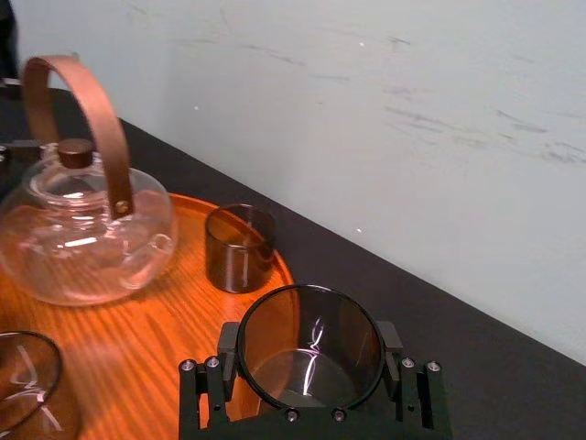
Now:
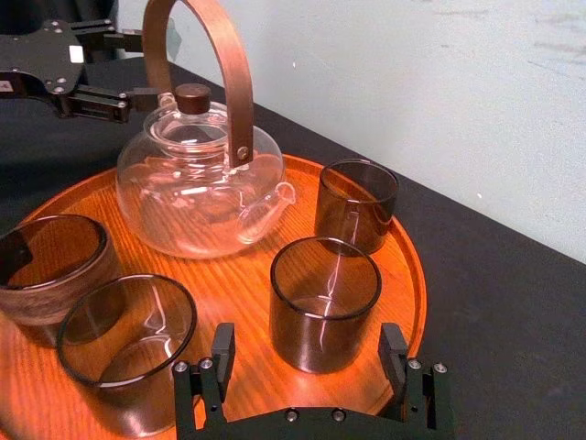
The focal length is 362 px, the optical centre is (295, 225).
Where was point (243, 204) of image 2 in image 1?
[127, 252]
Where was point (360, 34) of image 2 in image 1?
[252, 86]
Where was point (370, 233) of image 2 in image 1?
[255, 270]
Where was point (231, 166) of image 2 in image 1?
[111, 218]
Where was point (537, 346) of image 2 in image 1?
hidden
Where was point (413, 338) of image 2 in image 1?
hidden
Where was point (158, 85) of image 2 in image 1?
[42, 137]
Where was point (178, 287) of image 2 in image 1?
[46, 342]
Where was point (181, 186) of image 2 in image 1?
[65, 238]
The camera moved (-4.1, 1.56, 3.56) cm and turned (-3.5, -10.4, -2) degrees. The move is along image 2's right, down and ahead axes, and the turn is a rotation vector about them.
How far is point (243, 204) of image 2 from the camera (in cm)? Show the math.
Same point in image 1: (127, 252)
Lens distortion: small
With the camera's turn undone = (127, 252) rotated by (3.5, 10.4, 2) degrees = (201, 224)
Disparity in x = 201 - 243 = -42 px
Pixels from centre = 201 - 295 = -94 px
Depth = (focal length · move right - pixels from centre · move ahead) / disparity = (362 · (-4.1) - (-94) · 3.56) / (-42) = (-1484.2 - (-334.64)) / (-42) = -1149.56 / (-42) = 27.4 cm
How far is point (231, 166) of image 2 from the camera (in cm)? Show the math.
Same point in image 1: (111, 218)
Lens distortion: small
With the camera's turn undone = (111, 218) rotated by (3.5, 10.4, 2) degrees = (188, 192)
Disparity in x = 188 - 231 = -43 px
Pixels from centre = 188 - 295 = -107 px
Depth = (focal length · move right - pixels from centre · move ahead) / disparity = (362 · (-4.1) - (-107) · 3.56) / (-43) = (-1484.2 - (-380.92)) / (-43) = -1103.28 / (-43) = 25.7 cm
